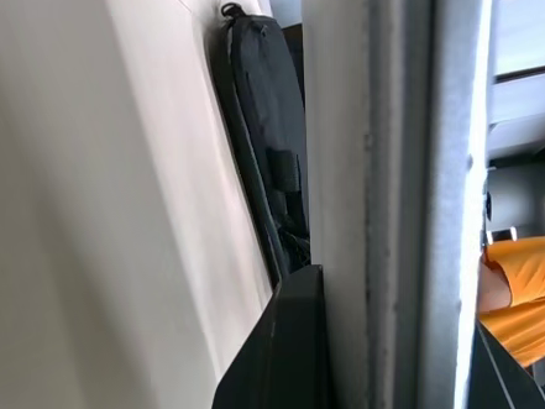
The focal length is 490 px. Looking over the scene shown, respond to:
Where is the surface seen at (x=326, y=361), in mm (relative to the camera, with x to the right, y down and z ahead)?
(8, 22, 65)

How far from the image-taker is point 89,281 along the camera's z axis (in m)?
0.17

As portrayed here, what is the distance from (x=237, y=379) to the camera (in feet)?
0.21

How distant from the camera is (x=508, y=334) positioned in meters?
1.20

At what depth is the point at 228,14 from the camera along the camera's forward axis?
1.582 ft

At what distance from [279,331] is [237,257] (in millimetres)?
283

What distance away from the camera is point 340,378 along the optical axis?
0.203 ft

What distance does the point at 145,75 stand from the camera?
0.896ft

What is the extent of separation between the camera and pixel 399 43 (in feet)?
0.16

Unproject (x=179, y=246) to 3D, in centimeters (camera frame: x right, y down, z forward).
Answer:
(-4.7, 2.2, 25.0)

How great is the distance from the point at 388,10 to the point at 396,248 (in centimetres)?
2.5

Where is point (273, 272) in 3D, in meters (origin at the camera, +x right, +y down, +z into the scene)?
(0.002, 0.062, 0.444)

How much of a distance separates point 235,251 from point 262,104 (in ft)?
0.55

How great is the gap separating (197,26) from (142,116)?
17.5cm

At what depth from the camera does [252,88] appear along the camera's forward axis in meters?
0.44

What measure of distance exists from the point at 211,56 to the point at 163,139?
0.18 meters

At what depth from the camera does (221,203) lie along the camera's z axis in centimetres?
35.1

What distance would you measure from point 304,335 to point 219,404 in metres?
0.01
